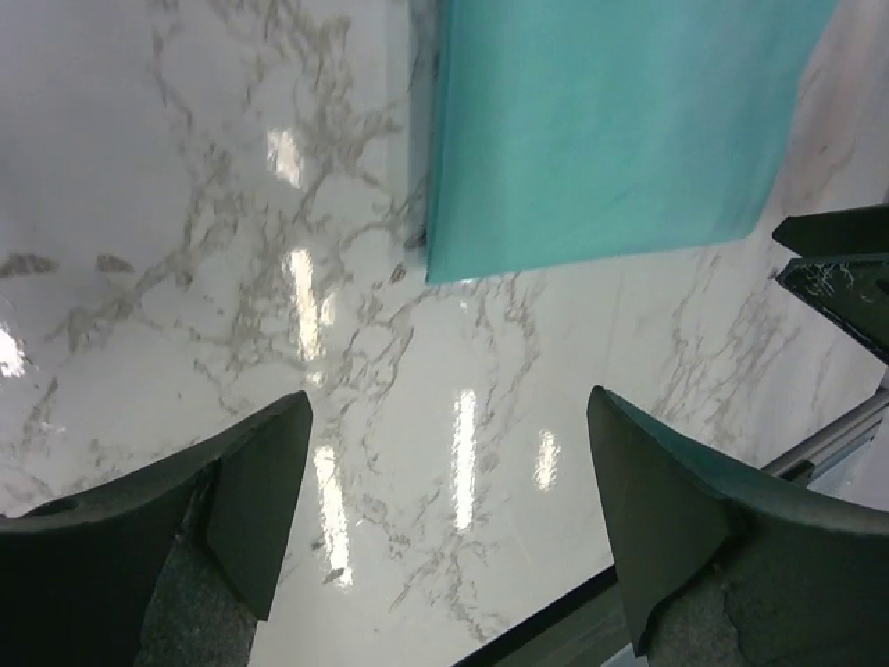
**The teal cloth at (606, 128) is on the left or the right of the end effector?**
right

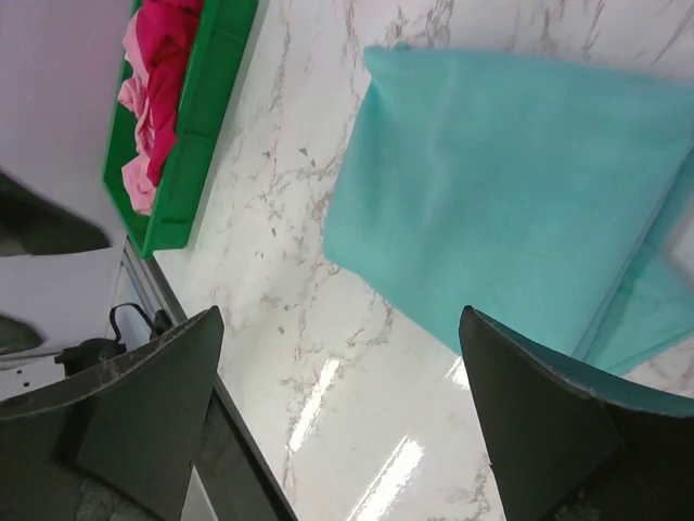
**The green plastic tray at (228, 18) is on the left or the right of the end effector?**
left

